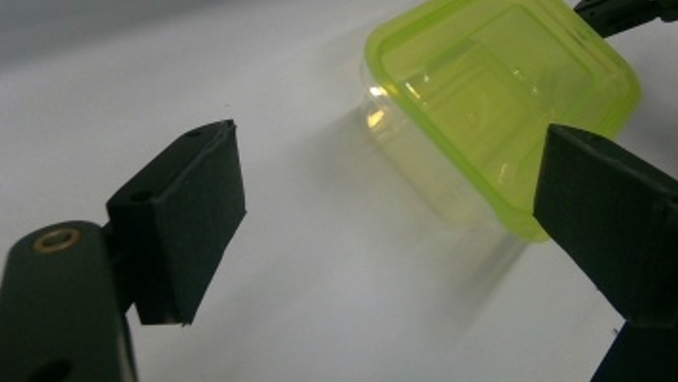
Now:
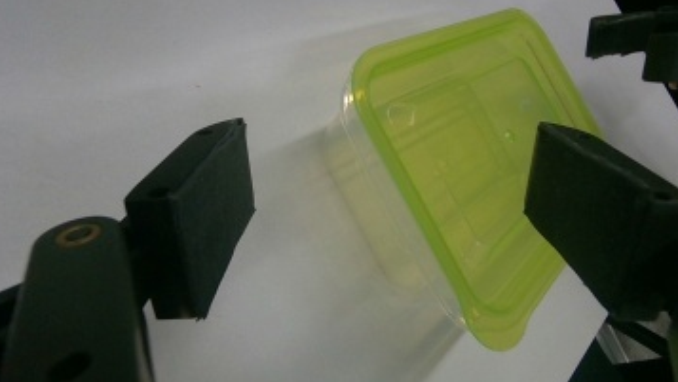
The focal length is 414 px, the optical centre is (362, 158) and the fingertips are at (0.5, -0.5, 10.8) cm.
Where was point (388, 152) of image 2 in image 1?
[417, 116]
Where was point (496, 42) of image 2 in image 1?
out of view
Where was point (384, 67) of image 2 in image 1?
[391, 42]
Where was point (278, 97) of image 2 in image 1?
[309, 92]
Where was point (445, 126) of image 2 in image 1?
[467, 82]
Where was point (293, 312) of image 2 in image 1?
[355, 258]
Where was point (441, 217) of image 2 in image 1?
[479, 162]
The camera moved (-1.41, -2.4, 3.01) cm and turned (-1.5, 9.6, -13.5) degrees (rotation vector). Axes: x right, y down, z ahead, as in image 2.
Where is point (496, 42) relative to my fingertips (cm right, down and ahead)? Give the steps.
Same point in image 1: out of view, so can't triangulate
Depth: about 20.9 cm
Right of the camera = (x - centre x) * depth / focal length = (496 - 362) * 20.9 / 414 = 6.8 cm
Down from the camera = (y - centre y) * depth / focal length = (42 - 158) * 20.9 / 414 = -5.9 cm
From the fingertips = (right, down, depth) - fingertips = (6.8, -5.9, 20.9) - (0.5, -0.5, 10.8) = (6.3, -5.4, 10.1) cm
Between the fingers? no
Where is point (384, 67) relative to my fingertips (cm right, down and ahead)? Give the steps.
Same point in image 1: (391, 42)
Lens distortion: small
Corrected for the turn = (391, 42) rotated by (1.5, -9.6, 13.5) degrees = (350, 33)
Parallax in x = 350 - 384 = -34 px
Pixels from centre = 350 - 362 = -12 px
Depth = (focal length * move right - pixels from centre * move ahead) / parallax = (414 * (-1.41) - (-12) * 3.01) / (-34) = (-583.74 - (-36.12)) / (-34) = -547.62 / (-34) = 16.1 cm
Right of the camera = (x - centre x) * depth / focal length = (384 - 362) * 16.1 / 414 = 0.9 cm
Down from the camera = (y - centre y) * depth / focal length = (67 - 158) * 16.1 / 414 = -3.5 cm
From the fingertips = (right, down, depth) - fingertips = (0.9, -3.5, 16.1) - (0.5, -0.5, 10.8) = (0.4, -3.0, 5.3) cm
Between the fingers? no
